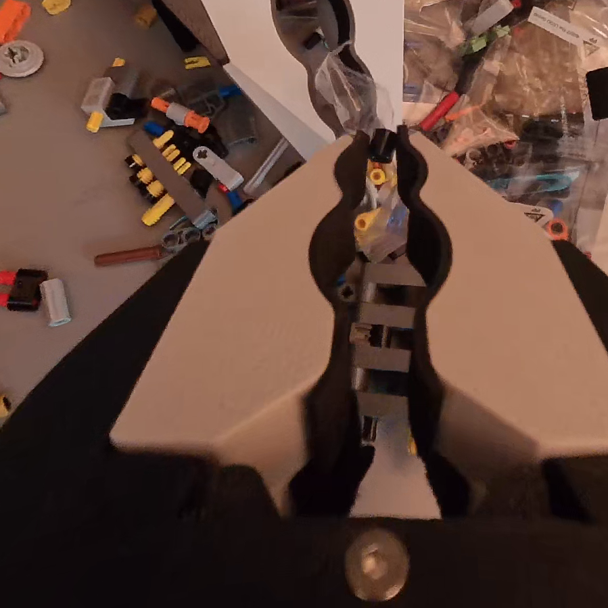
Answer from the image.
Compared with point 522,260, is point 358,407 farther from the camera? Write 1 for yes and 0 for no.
1
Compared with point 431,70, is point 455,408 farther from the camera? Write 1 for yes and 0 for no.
0
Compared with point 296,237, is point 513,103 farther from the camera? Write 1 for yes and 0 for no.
1
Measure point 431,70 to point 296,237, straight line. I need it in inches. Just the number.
7.1
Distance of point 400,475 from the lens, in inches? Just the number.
8.6
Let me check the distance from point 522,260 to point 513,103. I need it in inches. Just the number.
6.4
